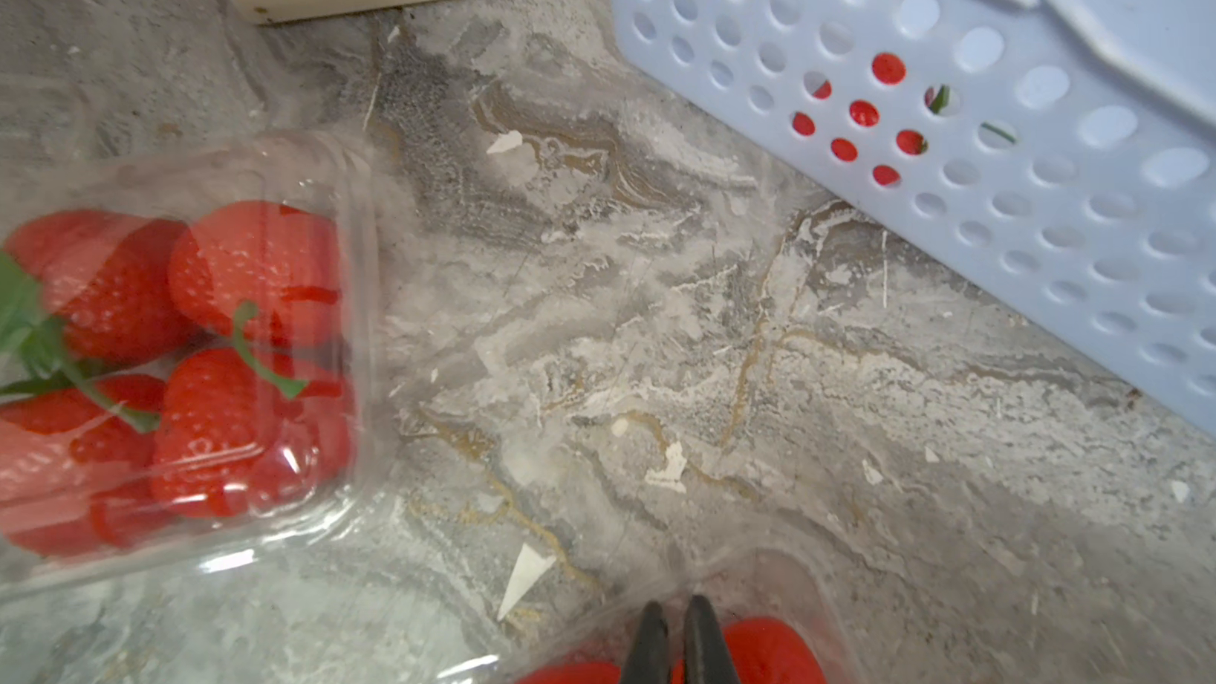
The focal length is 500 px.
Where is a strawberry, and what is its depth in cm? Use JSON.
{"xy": [257, 252], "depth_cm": 12.2}
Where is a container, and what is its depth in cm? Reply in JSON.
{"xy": [232, 475], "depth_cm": 10.9}
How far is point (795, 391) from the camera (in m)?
0.158
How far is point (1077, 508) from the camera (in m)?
0.152
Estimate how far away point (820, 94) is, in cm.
14.5
